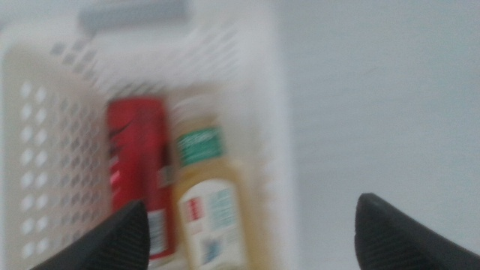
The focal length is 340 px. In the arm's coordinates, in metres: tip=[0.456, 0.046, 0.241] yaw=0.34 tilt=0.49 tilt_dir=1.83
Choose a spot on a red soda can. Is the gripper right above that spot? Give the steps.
Red soda can: pixel (138, 172)
Going straight down, the gripper lands at: (240, 198)
Offset right in the picture ≈ -0.081 m
Offset up in the picture ≈ 0.023 m
Picture right, in the arm's axes = (cos(yaw), sin(yaw)) = (cos(0.34), sin(0.34)) = (0.943, 0.333)
Picture up, in the arm's axes = (-sin(yaw), cos(yaw)) = (-0.333, 0.943)
Move = offset right × picture right + offset up × picture up = -0.081 × (0.943, 0.333) + 0.023 × (-0.333, 0.943) = (-0.084, -0.005) m
Target = tip + move = (0.456, 0.046) + (-0.084, -0.005) = (0.372, 0.041) m
Length of the move = √((-0.084)² + (-0.005)²) = 0.084 m
Lined up (within 0.02 m)? 0.084 ≥ 0.02, so no
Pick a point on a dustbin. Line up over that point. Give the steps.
Dustbin: pixel (45, 150)
Going straight down, the gripper lands at: (240, 198)
Offset right in the picture ≈ -0.143 m
Offset up in the picture ≈ 0.042 m
Picture right, in the arm's axes = (cos(yaw), sin(yaw)) = (cos(0.34), sin(0.34)) = (0.943, 0.333)
Picture up, in the arm's axes = (-sin(yaw), cos(yaw)) = (-0.333, 0.943)
Move = offset right × picture right + offset up × picture up = -0.143 × (0.943, 0.333) + 0.042 × (-0.333, 0.943) = (-0.149, -0.008) m
Target = tip + move = (0.456, 0.046) + (-0.149, -0.008) = (0.307, 0.038) m
Length of the move = √((-0.149)² + (-0.008)²) = 0.149 m
Already lined up (within 0.02 m)? 0.149 ≥ 0.02, so no
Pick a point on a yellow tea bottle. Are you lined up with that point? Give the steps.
Yellow tea bottle: pixel (209, 202)
Going straight down, the gripper lands at: (240, 198)
Offset right in the picture ≈ -0.024 m
Offset up in the picture ≈ -0.001 m
Picture right, in the arm's axes = (cos(yaw), sin(yaw)) = (cos(0.34), sin(0.34)) = (0.943, 0.333)
Picture up, in the arm's axes = (-sin(yaw), cos(yaw)) = (-0.333, 0.943)
Move = offset right × picture right + offset up × picture up = -0.024 × (0.943, 0.333) + (-0.001) × (-0.333, 0.943) = (-0.022, -0.009) m
Target = tip + move = (0.456, 0.046) + (-0.022, -0.009) = (0.434, 0.037) m
Length of the move = √((-0.022)² + (-0.009)²) = 0.024 m
Lined up (within 0.02 m)? 0.024 ≥ 0.02, so no
